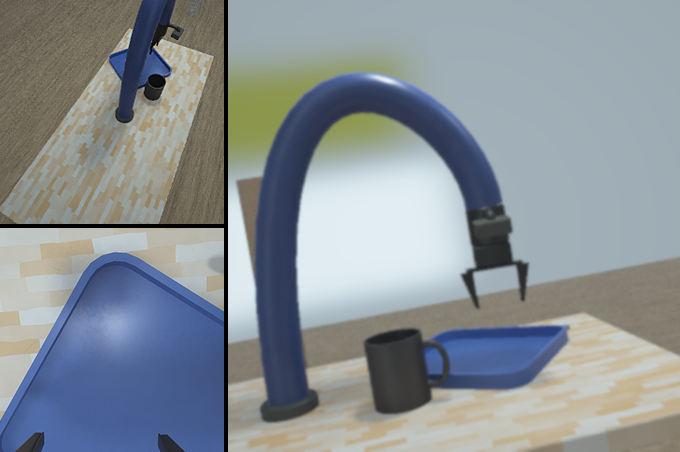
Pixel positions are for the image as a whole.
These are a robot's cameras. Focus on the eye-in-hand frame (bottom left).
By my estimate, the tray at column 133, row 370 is 0.229 m from the camera.
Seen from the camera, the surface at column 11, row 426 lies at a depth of 0.232 m.
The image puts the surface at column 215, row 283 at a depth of 0.222 m.
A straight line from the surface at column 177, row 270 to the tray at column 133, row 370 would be 0.111 m long.
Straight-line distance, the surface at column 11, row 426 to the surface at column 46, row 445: 0.046 m.
